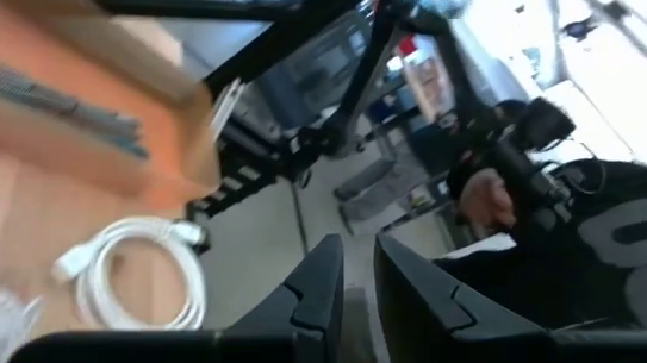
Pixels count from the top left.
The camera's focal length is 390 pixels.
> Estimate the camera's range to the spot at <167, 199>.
about 0.446 m
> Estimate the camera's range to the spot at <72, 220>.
about 0.358 m
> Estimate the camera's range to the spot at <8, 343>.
about 0.260 m
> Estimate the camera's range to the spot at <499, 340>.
about 0.046 m
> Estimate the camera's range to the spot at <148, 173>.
about 0.399 m
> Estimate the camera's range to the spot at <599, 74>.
about 3.884 m
